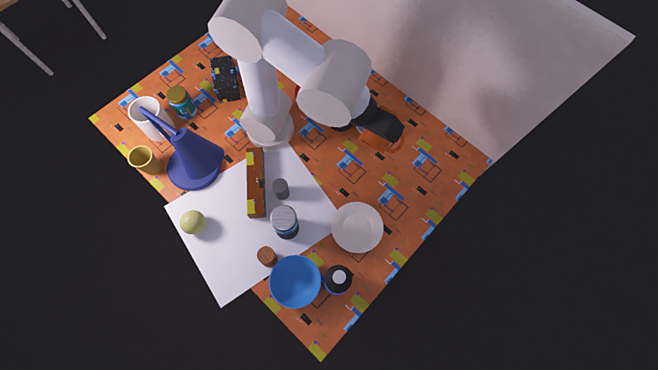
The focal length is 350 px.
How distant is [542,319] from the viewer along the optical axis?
5.556 ft

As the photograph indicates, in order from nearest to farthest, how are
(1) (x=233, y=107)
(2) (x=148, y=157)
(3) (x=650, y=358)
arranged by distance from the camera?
1. (2) (x=148, y=157)
2. (1) (x=233, y=107)
3. (3) (x=650, y=358)

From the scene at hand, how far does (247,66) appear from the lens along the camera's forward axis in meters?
0.752

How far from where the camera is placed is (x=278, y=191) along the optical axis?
3.140 ft

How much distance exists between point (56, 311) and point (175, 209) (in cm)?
119.6

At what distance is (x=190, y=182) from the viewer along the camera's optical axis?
1009 millimetres

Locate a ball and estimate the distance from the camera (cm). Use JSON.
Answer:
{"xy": [192, 222], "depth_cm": 92.2}

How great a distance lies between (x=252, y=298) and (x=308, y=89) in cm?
134.2

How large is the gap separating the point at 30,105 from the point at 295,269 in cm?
209.8

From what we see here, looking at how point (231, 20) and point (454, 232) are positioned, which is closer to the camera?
point (231, 20)

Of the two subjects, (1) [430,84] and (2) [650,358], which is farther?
(2) [650,358]

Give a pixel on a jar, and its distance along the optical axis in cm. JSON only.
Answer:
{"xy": [181, 102], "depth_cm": 102.0}

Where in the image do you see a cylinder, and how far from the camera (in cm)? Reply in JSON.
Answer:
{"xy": [267, 256], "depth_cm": 88.1}

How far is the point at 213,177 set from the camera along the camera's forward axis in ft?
3.337

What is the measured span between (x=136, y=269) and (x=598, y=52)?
192.8cm

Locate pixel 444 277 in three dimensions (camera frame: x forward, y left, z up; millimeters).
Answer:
(1752, -578, -464)

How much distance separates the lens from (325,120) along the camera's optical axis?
68.4cm

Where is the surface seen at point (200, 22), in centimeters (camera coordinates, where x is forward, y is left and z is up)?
(228.9, 84.1, 106.1)

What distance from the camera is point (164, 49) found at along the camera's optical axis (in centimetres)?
220.6

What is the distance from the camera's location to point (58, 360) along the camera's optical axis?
1.584 m
